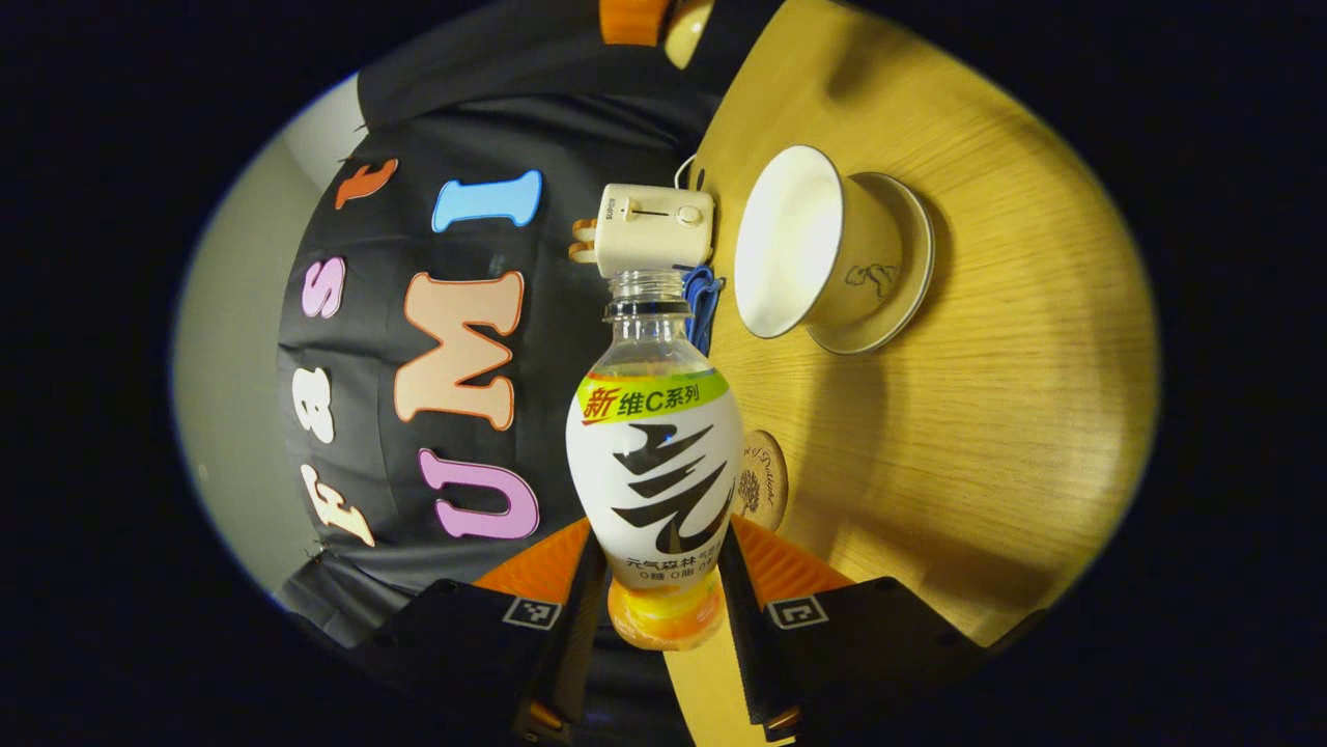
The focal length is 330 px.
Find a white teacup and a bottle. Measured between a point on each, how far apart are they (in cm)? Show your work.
White teacup: pixel (841, 273), depth ≈ 7.7 cm
Bottle: pixel (651, 416), depth ≈ 9.0 cm
Offset in the image plane ≈ 6.8 cm
Depth offset = 9.0 − 7.7 = 1.3 cm
Total distance = √(offset in the image plane² + depth offset²) = √(6.8² + 1.3²) = 6.9 cm
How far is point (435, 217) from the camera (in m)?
0.597
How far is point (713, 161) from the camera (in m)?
0.464
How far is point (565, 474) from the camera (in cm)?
68.8
